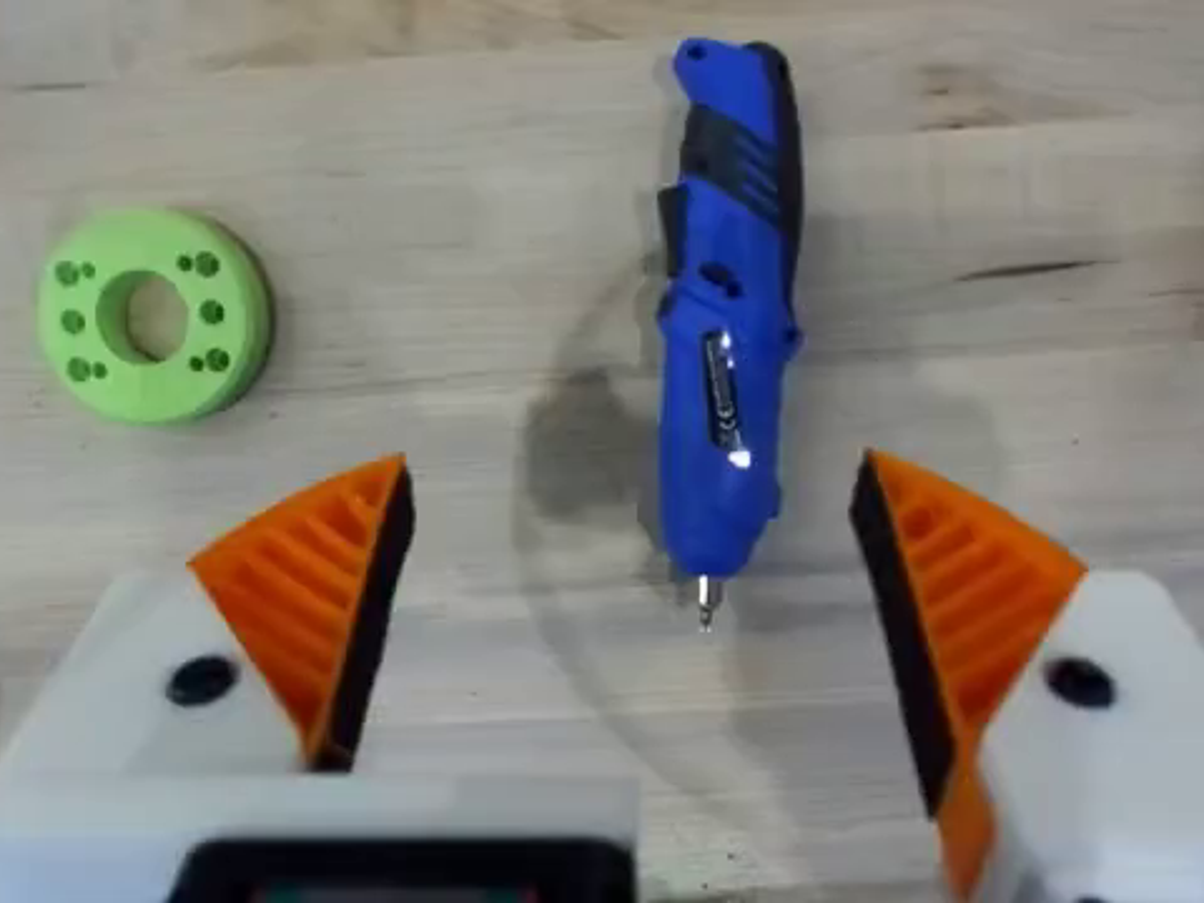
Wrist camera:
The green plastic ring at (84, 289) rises 2.1 cm from the work surface.
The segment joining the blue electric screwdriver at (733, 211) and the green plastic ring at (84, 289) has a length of 26.0 cm.
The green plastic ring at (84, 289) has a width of 9.2 cm.
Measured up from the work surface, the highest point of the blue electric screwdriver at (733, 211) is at 4.4 cm.
